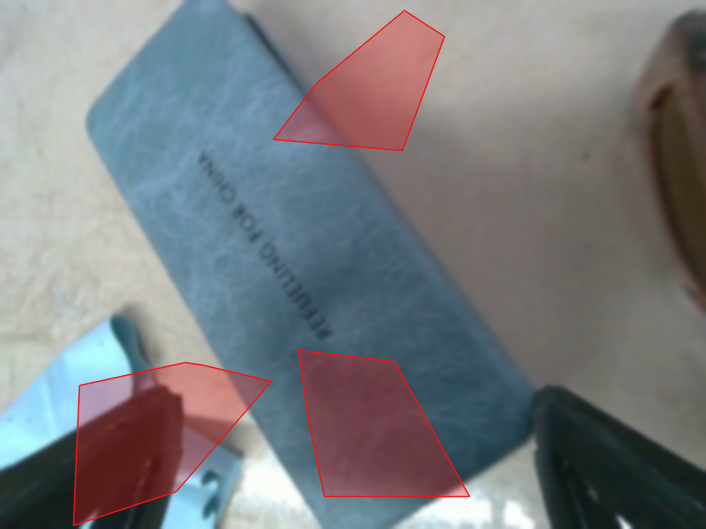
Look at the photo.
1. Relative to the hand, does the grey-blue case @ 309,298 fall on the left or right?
Left
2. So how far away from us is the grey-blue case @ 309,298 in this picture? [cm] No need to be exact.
11 cm
